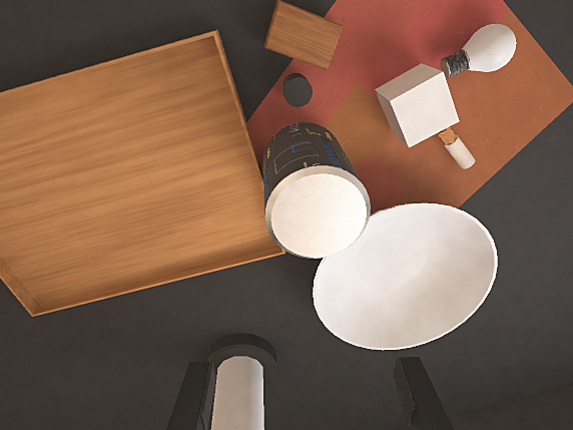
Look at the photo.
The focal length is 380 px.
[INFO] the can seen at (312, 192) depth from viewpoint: 249 mm
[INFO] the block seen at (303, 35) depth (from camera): 278 mm
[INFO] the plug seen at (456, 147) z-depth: 344 mm
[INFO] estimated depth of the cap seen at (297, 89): 300 mm
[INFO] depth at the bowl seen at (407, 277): 429 mm
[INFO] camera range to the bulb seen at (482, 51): 289 mm
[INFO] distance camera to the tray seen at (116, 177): 348 mm
